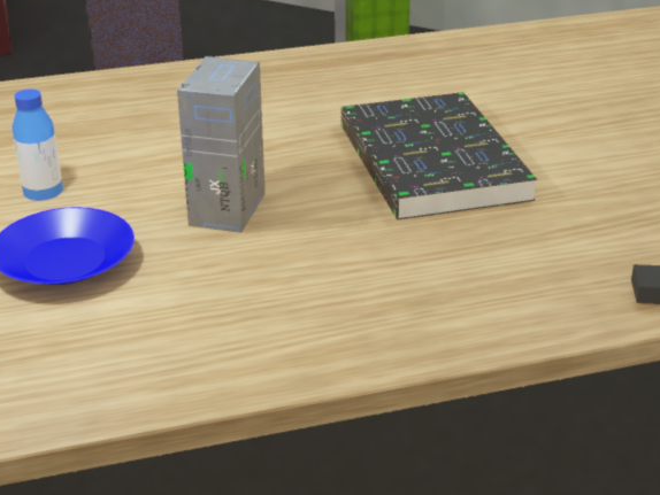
the box @ (222, 142) to the plate @ (61, 245) straight line: 21 cm
the bottle @ (36, 147) → the book @ (436, 155) length: 47 cm
camera-to-book @ (436, 155) distance: 138 cm
the box @ (222, 142) z distance from camera: 123 cm
lens-to-plate @ (61, 245) distance: 126 cm
the surface at (285, 168) distance from the surface at (506, 311): 38 cm
point-to-point distance the surface at (345, 123)–the surface at (481, 205): 25 cm
distance between the surface at (574, 205) and the surface at (31, 188): 64 cm
